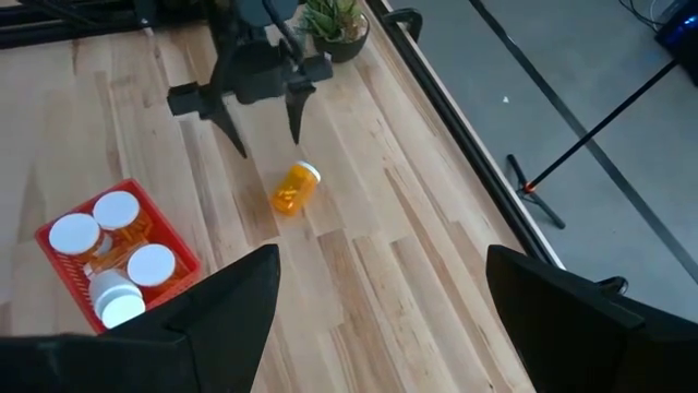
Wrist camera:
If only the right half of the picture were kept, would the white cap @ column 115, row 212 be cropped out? Yes
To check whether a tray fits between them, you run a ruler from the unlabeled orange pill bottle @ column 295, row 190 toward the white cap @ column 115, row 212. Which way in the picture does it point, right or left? Left
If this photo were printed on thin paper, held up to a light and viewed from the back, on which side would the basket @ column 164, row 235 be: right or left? Right
